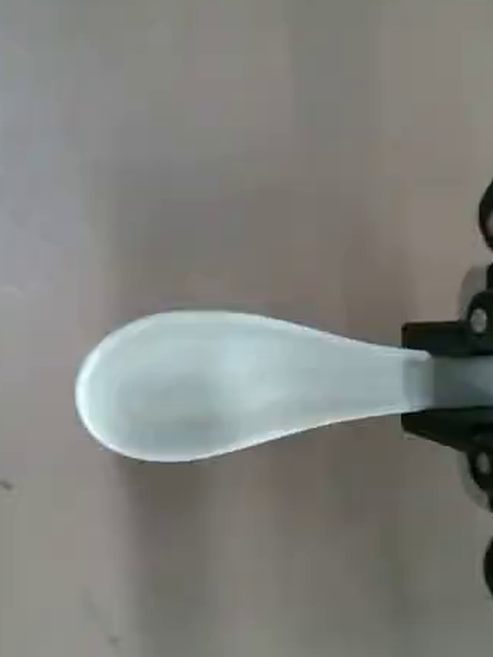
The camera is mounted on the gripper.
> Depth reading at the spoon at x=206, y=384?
About 14.1 centimeters
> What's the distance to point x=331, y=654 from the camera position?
About 22.6 centimeters
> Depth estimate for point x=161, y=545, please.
About 20.6 centimeters
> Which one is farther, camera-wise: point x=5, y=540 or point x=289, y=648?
Point x=289, y=648
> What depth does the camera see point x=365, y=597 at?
About 23.0 centimeters
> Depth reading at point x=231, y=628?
About 21.4 centimeters
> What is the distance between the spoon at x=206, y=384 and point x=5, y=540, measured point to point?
About 10.5 centimeters
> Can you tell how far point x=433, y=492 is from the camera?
About 23.8 centimeters
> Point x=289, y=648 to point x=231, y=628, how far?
About 2.6 centimeters
